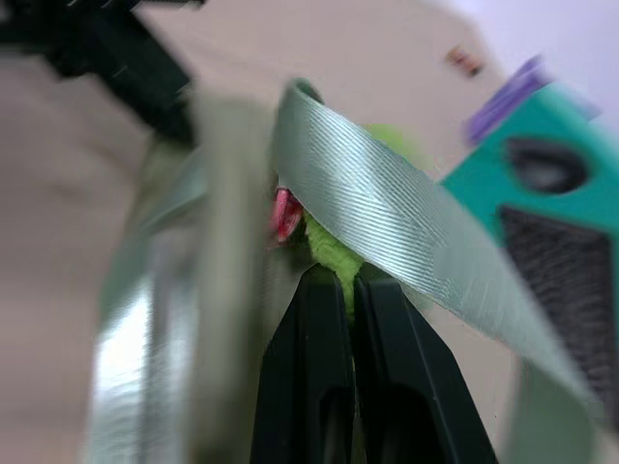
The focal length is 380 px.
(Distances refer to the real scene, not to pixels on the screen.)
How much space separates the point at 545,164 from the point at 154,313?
0.316m

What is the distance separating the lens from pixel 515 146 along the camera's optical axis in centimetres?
31.6

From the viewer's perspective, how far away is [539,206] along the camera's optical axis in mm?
322

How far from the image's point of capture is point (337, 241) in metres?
0.090

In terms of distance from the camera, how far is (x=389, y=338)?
0.066 metres

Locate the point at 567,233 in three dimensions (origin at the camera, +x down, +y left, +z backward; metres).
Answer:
(0.002, -0.221, -0.315)

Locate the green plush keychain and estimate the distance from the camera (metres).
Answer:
[335,253], 0.089 metres

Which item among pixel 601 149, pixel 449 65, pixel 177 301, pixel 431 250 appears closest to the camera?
pixel 431 250

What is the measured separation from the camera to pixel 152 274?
131mm

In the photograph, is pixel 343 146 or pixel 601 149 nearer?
pixel 343 146

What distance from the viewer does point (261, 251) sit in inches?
4.10

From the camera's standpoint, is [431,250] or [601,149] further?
[601,149]

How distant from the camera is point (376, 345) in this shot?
0.215 feet

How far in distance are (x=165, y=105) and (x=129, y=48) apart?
0.028 metres

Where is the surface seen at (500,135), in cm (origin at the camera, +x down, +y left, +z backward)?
(-8.1, -16.7, -32.1)

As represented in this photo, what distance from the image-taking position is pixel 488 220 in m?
0.355

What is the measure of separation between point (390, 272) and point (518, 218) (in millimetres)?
305

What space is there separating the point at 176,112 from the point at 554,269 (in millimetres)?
337
